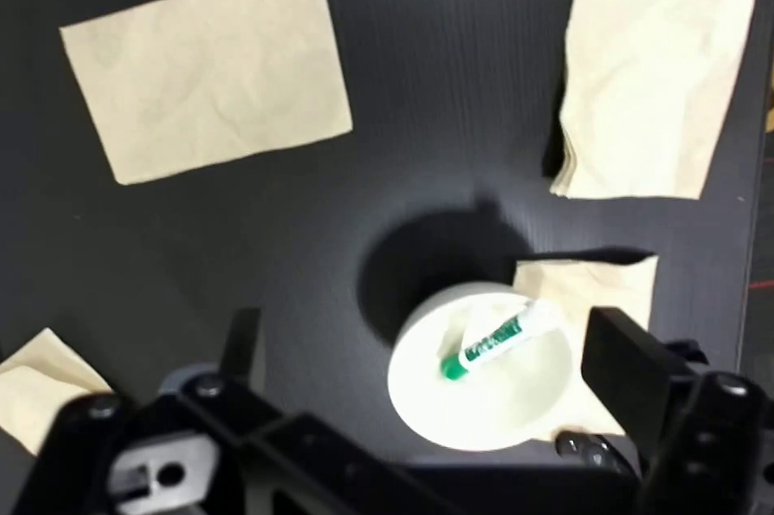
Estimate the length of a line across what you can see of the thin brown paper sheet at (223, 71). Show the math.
Actual size ≈ 16.7 cm
Edges: (87, 106), (335, 44)
Size in pixels = √((335 - 87)² + (106 - 44)²) = 256 px
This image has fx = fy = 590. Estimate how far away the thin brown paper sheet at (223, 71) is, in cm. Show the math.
Distance = focal length × actual size / size in pixels = 590 × 16.7 / 256 = 38.5 cm
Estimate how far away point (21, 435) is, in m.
0.513
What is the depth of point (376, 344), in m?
0.470
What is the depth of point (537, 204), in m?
0.414
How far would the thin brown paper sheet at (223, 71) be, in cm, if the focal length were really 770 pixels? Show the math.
Distance = focal length × actual size / size in pixels = 770 × 16.7 / 256 = 50.2 cm
